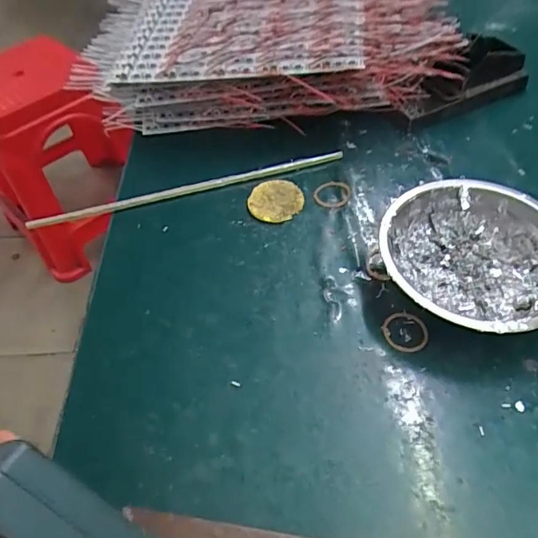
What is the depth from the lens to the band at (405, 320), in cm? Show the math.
Opposite edges: (381, 332), (428, 332)
Physical size parallel to the image plane ≈ 3.1 cm
Apparent size = 428 - 381 = 47 px
Focal length ≈ 470 px
Distance = focal length · physical size / apparent size = 470 · 3.1 / 47 = 31.0 cm
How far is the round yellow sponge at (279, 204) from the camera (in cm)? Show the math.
Opposite edges: (246, 201), (304, 201)
Physical size parallel to the image plane ≈ 4.8 cm
Apparent size = 304 - 246 = 58 px
Distance = focal length · physical size / apparent size = 470 · 4.8 / 58 = 38.9 cm
